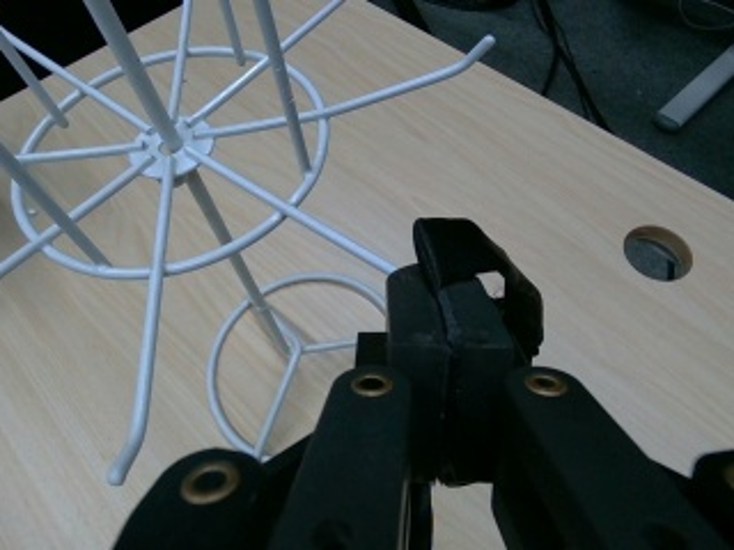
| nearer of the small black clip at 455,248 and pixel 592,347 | the small black clip at 455,248 |
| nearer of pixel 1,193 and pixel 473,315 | pixel 473,315 |
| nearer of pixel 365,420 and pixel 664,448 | pixel 365,420 |
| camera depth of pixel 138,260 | 397 mm |
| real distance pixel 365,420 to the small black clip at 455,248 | 57 mm |
